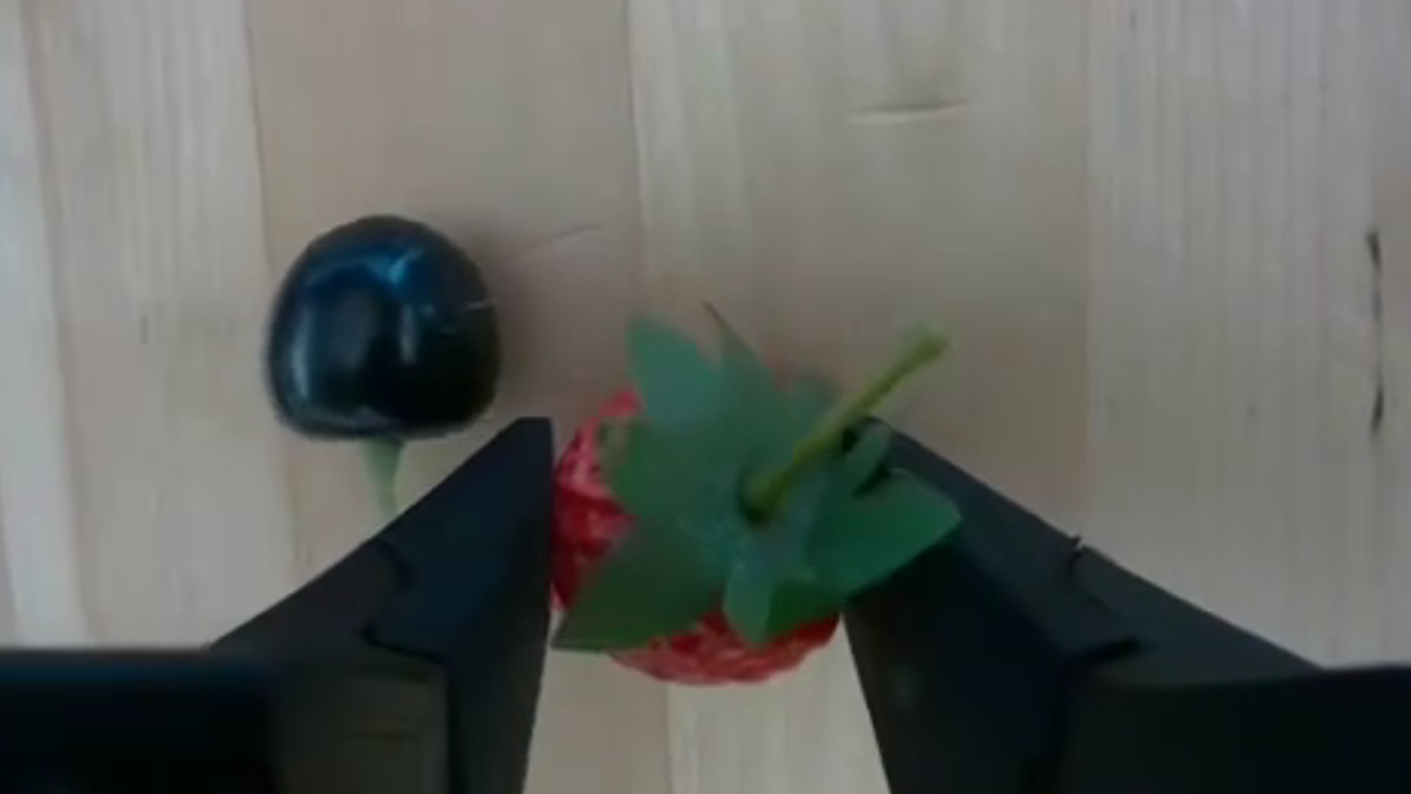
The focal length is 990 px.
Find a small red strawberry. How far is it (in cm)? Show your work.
Position in the image: (737, 515)
Opposite edges: (755, 357), (755, 679)
Size in the image = 679 - 357 = 322 px
Actual size ~ 2.9 cm
Distance = focal length * actual size / size in the image = 990 * 2.9 / 322 = 8.9 cm
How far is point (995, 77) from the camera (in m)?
0.10
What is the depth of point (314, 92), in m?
0.12
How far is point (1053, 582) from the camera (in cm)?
6.8
